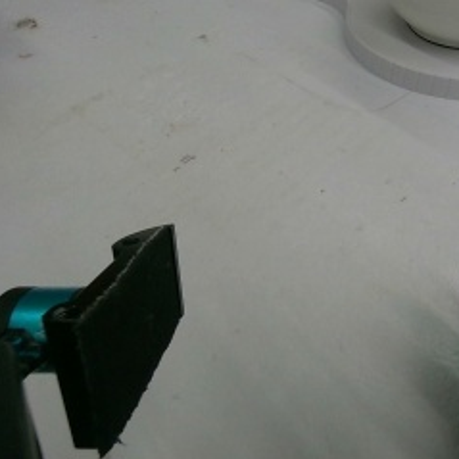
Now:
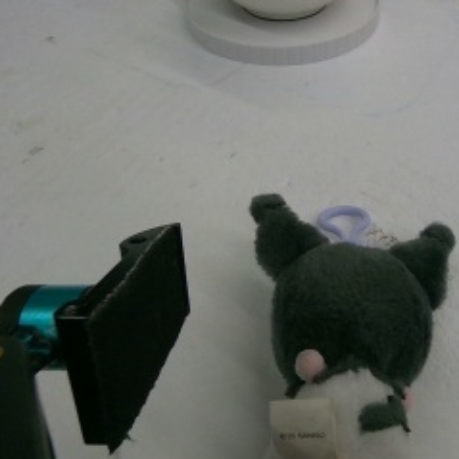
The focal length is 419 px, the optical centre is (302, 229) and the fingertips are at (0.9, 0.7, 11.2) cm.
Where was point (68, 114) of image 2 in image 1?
[221, 122]
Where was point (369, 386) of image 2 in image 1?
out of view
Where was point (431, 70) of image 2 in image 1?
out of view
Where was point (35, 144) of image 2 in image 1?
[187, 152]
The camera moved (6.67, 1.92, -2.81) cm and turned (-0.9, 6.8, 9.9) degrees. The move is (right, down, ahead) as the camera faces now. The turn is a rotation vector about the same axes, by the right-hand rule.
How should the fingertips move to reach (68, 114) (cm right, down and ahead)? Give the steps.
Match in image 1: (221, 122)
Lens distortion: small
With the camera's turn undone = (221, 122) rotated by (0.9, -6.8, -9.9) degrees = (149, 132)
Parallax in x = 149 - 68 = 81 px
Pixels from centre = 149 - 302 = -153 px
Depth = (focal length * move right - pixels from centre * move ahead) / parallax = (419 * 6.67 - (-153) * (-2.81)) / 81 = (2794.73 - 429.93) / 81 = 2364.8 / 81 = 29.2 cm
Right of the camera: about -16.6 cm
Down from the camera: about -8.1 cm
From the fingertips = (right, down, depth) - fingertips = (-16.6, -8.1, 29.2) - (0.9, 0.7, 11.2) = (-17.5, -8.8, 18.0) cm
Would the fingertips close on that exact spot? no
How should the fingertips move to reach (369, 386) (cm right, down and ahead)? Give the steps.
Match in image 1: out of view, so can't triangulate
Estimated depth: about 12.5 cm
Right of the camera = (x - centre x) * depth / focal length = (369 - 302) * 12.5 / 419 = 2.0 cm
Down from the camera = (y - centre y) * depth / focal length = (386 - 229) * 12.5 / 419 = 4.7 cm
From the fingertips = (right, down, depth) - fingertips = (2.0, 4.7, 12.5) - (0.9, 0.7, 11.2) = (1.1, 4.0, 1.3) cm
Would the fingertips close on that exact spot? no
